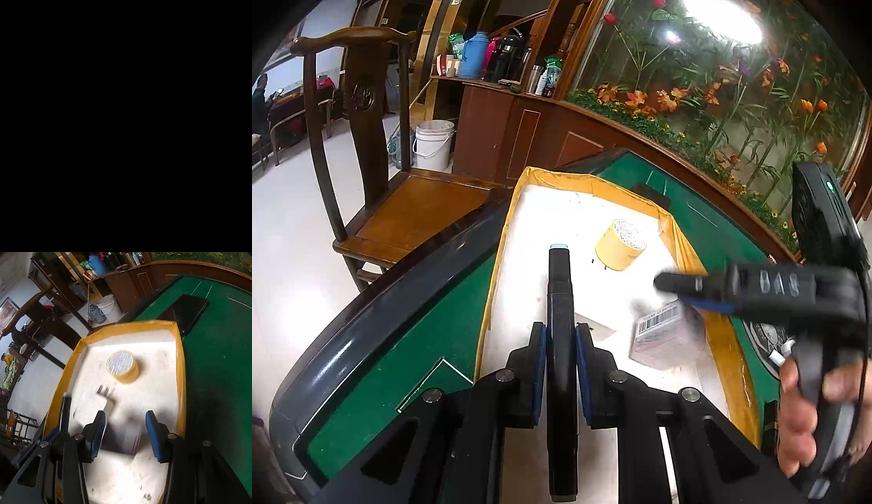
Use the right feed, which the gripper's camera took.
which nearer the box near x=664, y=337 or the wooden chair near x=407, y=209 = box
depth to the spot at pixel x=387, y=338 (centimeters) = 10.9
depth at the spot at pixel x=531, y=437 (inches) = 4.1
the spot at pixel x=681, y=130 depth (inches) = 39.6
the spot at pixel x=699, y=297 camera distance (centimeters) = 12.0
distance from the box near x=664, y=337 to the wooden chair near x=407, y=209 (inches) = 26.0
